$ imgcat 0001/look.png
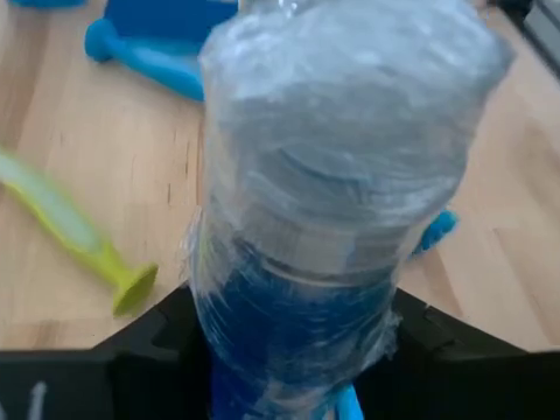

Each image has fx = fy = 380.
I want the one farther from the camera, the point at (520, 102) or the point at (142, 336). The point at (520, 102).
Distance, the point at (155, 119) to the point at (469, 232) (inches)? 8.6 in.
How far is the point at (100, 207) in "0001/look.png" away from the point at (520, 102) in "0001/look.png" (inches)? 13.9 in.
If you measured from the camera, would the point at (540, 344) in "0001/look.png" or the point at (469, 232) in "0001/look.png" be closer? The point at (540, 344) in "0001/look.png".
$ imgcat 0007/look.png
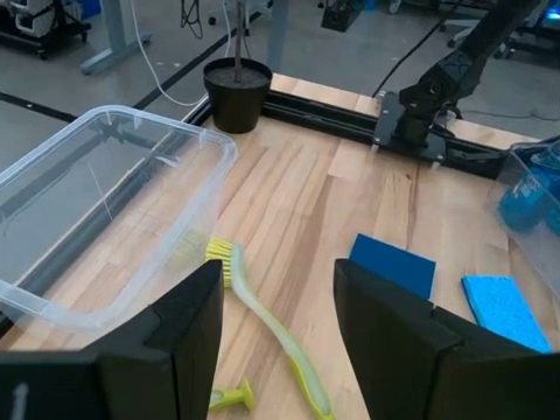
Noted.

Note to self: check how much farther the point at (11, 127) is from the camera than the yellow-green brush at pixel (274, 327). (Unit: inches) 60.6 in.
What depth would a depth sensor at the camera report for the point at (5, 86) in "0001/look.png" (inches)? 9.4 in.
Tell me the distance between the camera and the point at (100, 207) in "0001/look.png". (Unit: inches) 8.0 in.
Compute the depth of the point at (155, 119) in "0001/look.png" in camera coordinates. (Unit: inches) 9.8 in.
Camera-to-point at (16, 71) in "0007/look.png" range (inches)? 93.3 in.
